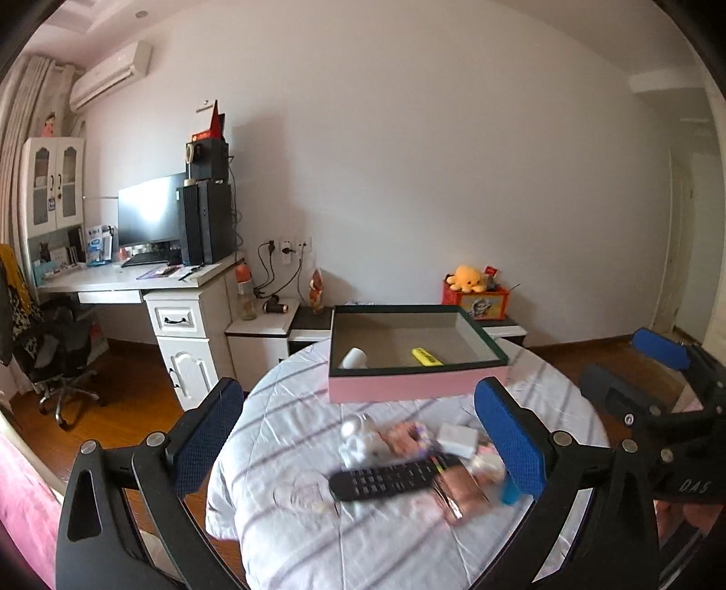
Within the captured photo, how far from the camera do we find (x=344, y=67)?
1106 mm

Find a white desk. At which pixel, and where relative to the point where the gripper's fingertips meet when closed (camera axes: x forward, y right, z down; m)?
[136,282], offset (0.779, -0.919, -0.103)

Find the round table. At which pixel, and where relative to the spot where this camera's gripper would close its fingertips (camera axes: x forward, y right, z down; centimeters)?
[295,522], offset (6.7, -5.7, 17.8)

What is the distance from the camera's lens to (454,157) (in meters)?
1.280

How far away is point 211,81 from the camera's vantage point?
107.7 centimetres

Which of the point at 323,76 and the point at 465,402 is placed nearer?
the point at 465,402

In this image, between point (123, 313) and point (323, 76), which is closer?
point (323, 76)

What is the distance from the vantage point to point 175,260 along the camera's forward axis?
3.793 feet

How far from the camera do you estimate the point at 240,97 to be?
113.3 cm

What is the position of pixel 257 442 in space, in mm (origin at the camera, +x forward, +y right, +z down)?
(293, -119, 176)

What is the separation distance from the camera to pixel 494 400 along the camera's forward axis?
0.288 feet

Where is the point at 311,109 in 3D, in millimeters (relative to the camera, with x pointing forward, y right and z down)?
(1183, -223, -965)

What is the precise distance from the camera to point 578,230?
4.608 feet

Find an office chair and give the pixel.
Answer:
[59, 359]

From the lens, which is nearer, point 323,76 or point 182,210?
point 182,210

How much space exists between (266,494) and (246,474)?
3.6 cm

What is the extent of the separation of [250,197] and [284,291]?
0.535m

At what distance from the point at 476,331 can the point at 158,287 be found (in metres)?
1.096

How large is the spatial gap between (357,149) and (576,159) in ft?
4.826

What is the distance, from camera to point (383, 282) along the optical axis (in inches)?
58.51

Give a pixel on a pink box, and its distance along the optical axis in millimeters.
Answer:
(418, 384), 375 millimeters

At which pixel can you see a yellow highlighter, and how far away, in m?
(427, 356), 0.465 m
